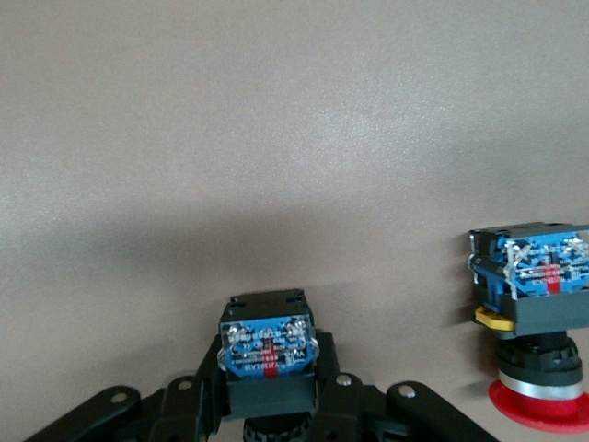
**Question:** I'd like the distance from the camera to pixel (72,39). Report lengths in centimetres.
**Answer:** about 14.4 cm

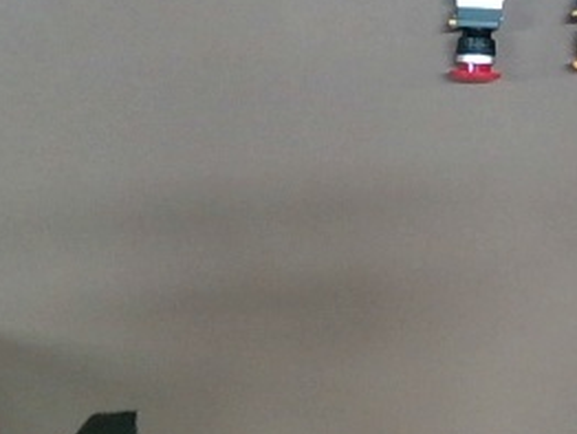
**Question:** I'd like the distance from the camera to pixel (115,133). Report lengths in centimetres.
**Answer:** about 69.7 cm

